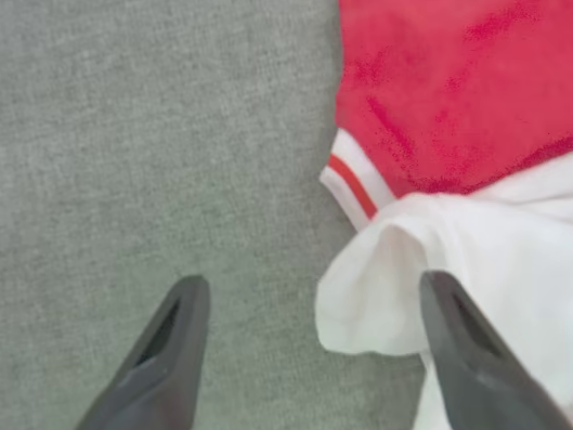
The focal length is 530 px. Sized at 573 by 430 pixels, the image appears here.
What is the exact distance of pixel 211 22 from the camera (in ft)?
0.590

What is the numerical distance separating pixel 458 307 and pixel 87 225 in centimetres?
12.7

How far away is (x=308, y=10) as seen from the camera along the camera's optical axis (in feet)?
0.580

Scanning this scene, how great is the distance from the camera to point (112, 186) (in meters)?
0.176

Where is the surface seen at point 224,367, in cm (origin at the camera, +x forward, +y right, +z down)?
(16.4, -1.9, 4.6)

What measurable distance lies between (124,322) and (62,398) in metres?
0.030

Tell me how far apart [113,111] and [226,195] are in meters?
0.048

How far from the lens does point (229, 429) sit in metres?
0.162

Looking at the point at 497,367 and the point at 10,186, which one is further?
the point at 10,186

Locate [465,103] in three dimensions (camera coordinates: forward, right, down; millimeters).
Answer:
(153, 52, -33)

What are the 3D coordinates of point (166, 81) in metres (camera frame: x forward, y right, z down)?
(0.179, -0.040, -0.045)

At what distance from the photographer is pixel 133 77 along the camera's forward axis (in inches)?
7.11

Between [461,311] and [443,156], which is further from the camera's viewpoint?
[443,156]

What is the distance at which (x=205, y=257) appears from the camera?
16.9cm

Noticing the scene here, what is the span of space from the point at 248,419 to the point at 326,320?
0.142 ft

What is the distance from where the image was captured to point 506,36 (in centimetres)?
15.5

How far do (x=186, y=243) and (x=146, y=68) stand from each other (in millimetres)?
60

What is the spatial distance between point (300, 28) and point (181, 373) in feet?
0.418

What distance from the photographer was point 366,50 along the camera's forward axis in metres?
0.158

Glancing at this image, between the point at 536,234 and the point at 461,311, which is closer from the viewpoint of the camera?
the point at 461,311

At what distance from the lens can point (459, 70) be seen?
0.506 ft
